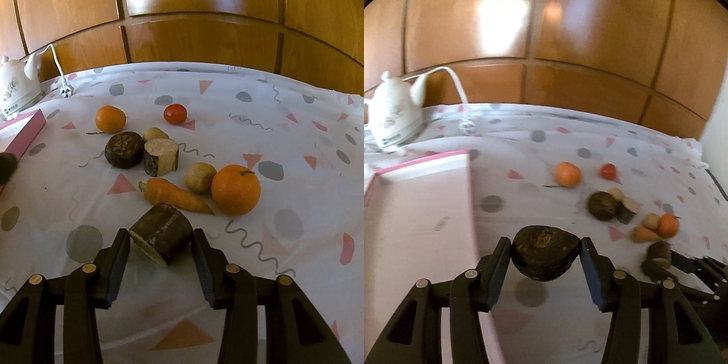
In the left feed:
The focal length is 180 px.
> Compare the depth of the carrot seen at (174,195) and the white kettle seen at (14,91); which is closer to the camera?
Should be the carrot.
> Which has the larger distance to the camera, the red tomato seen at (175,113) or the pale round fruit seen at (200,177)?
I'd go with the red tomato.
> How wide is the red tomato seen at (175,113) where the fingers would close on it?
3.1 cm, roughly.
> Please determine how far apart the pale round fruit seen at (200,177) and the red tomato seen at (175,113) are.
It comes to 11.7 cm.
